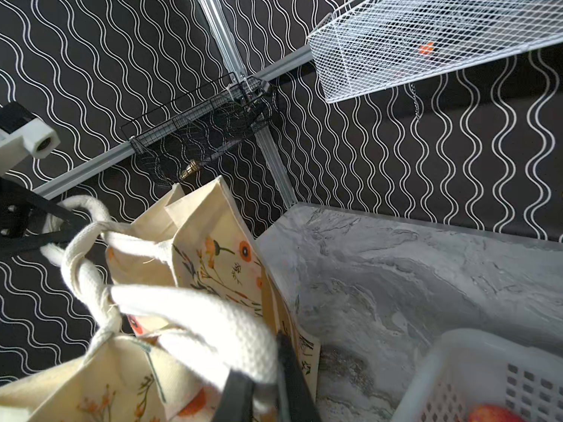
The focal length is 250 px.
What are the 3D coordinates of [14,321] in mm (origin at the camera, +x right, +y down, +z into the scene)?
(-564, 219, 495)

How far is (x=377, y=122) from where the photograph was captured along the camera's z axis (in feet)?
1.84

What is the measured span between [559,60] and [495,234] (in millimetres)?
266

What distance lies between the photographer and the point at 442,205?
0.56m

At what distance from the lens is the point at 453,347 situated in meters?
0.26

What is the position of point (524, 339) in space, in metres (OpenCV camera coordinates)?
(0.301, 0.150, 0.338)

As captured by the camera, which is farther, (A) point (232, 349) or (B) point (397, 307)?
(B) point (397, 307)

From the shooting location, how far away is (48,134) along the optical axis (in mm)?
253

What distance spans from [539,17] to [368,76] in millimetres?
170

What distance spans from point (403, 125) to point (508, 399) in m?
0.43

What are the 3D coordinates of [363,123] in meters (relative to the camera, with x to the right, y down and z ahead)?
(0.185, -0.188, 0.586)

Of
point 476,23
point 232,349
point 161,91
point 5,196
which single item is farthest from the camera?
point 161,91

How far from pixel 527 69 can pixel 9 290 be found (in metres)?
0.97

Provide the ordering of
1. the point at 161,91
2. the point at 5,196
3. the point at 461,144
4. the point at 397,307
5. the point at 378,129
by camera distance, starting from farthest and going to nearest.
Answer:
the point at 161,91 > the point at 378,129 > the point at 461,144 > the point at 397,307 > the point at 5,196

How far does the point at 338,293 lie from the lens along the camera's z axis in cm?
50.0

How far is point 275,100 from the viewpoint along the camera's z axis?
74.0cm

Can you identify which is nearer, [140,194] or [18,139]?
[18,139]

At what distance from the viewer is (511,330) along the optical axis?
350mm

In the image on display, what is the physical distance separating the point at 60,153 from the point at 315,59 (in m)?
0.55

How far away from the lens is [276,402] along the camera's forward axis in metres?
0.07

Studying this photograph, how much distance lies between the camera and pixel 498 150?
1.444ft

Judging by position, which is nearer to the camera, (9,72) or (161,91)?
(9,72)

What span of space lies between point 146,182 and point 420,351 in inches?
25.81
